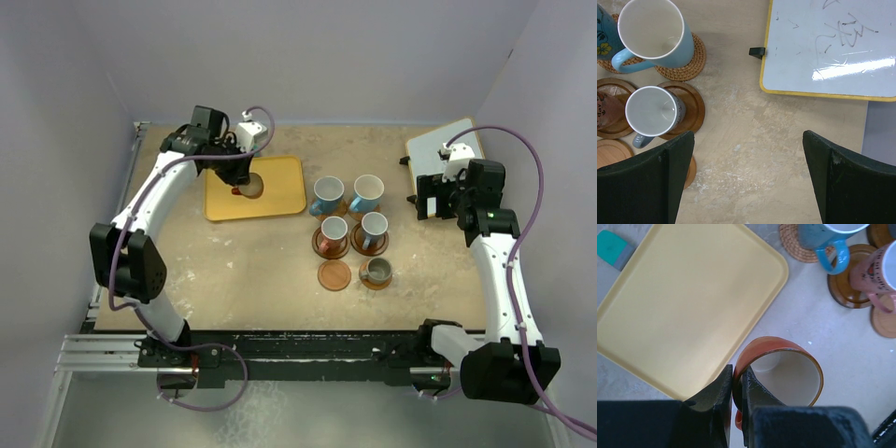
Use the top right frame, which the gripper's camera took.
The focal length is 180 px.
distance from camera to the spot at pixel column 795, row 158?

35.9 cm

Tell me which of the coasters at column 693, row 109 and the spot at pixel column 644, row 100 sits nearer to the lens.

the spot at pixel column 644, row 100

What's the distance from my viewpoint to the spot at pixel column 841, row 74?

26.3 cm

